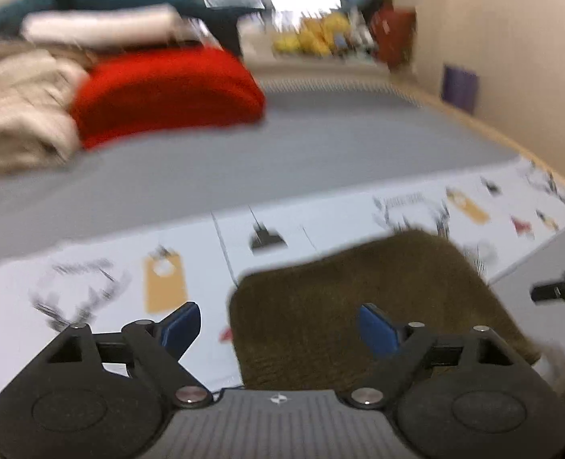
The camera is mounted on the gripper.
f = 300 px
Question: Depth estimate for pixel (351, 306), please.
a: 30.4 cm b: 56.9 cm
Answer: a: 30.4 cm

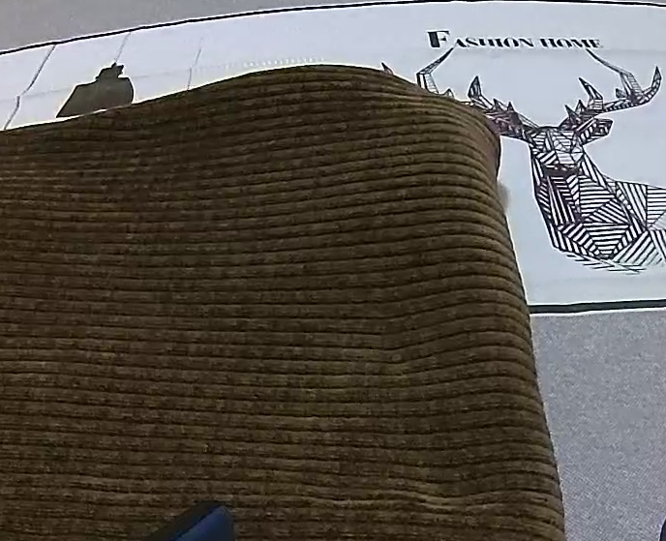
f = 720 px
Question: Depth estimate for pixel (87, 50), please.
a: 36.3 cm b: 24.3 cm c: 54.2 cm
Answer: c: 54.2 cm

